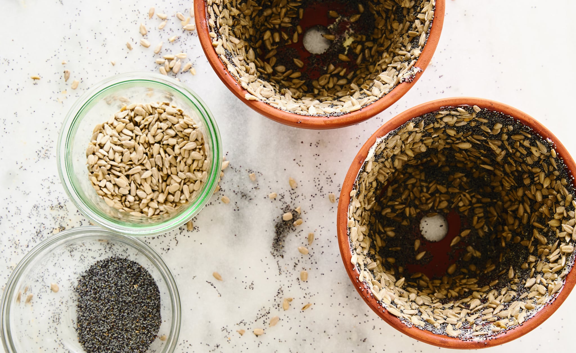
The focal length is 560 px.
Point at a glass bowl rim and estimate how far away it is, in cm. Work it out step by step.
Location: (76, 121)
Edges: (58, 136), (219, 174)
Size in the image = sqrt((219 - 58)^2 + (174 - 136)^2) = 165 px
Actual size ≈ 11.3 cm
Depth = focal length * actual size / size in the image = 560 * 11.3 / 165 = 38.4 cm
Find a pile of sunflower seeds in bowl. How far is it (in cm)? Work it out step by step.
Location: (148, 160)
Edges: (88, 167), (206, 153)
Size in the image = sqrt((206 - 88)^2 + (167 - 153)^2) = 119 px
Actual size ≈ 8.3 cm
Depth = focal length * actual size / size in the image = 560 * 8.3 / 119 = 39.1 cm
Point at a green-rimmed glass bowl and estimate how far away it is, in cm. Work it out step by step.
Location: (100, 114)
Edges: (101, 225), (159, 74)
Size in the image = sqrt((159 - 101)^2 + (225 - 74)^2) = 162 px
Actual size ≈ 11.3 cm
Depth = focal length * actual size / size in the image = 560 * 11.3 / 162 = 39.1 cm
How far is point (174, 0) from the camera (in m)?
0.419
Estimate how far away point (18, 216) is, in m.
0.419
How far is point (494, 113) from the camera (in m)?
0.348
